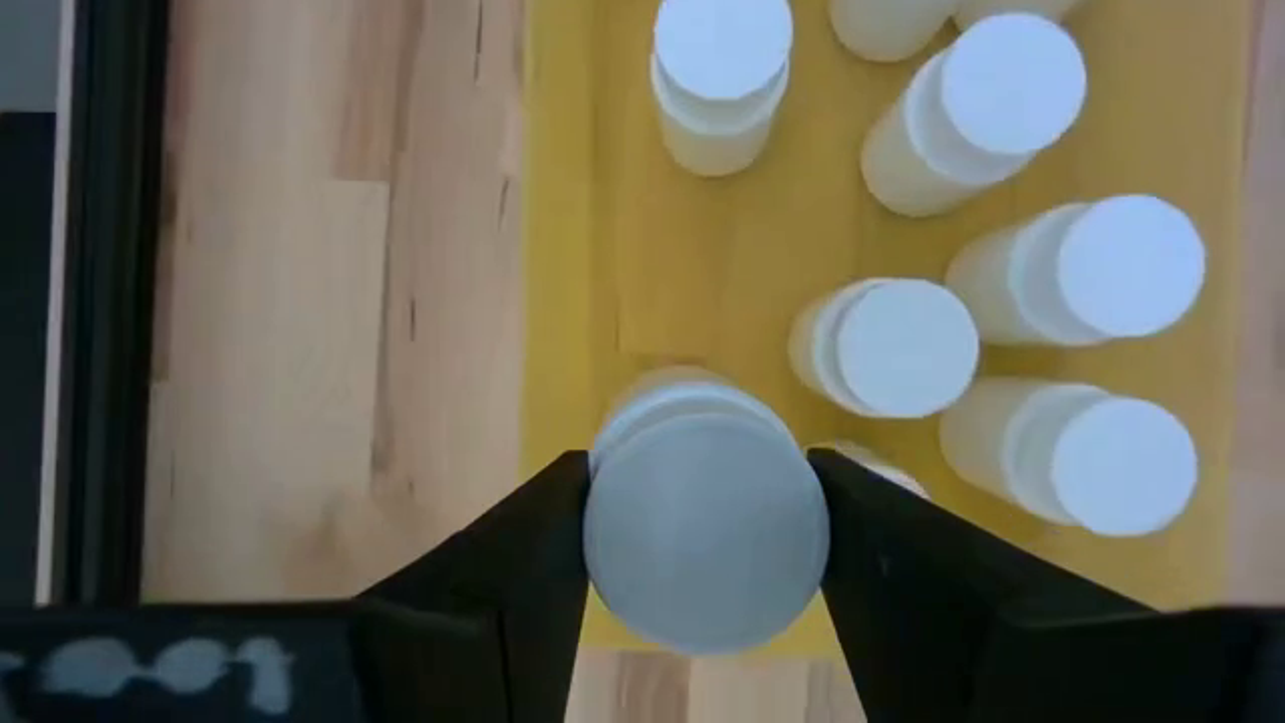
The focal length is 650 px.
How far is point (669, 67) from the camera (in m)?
0.167
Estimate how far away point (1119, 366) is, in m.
0.228
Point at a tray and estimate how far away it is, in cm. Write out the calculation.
Position in the image: (679, 262)
Edges: (529, 295), (1234, 304)
Size in pixels = sqrt((1234 - 529)^2 + (304 - 295)^2) = 705 px
Actual size: about 25.0 cm
Depth = focal length * actual size / size in pixels = 650 * 25.0 / 705 = 23.0 cm
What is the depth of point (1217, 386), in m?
0.226
